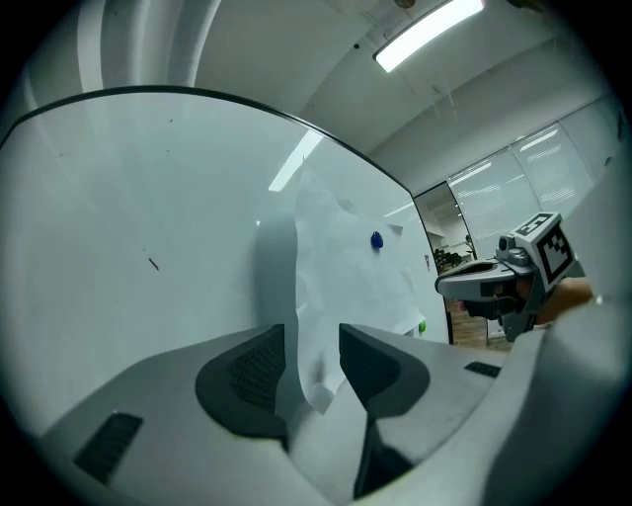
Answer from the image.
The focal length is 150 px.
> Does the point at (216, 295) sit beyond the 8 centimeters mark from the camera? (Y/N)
Y.
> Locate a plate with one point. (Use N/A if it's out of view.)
N/A
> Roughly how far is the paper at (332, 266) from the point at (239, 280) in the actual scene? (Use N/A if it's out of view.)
About 10.0 centimeters.
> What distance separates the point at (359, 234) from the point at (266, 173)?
About 15.6 centimeters.
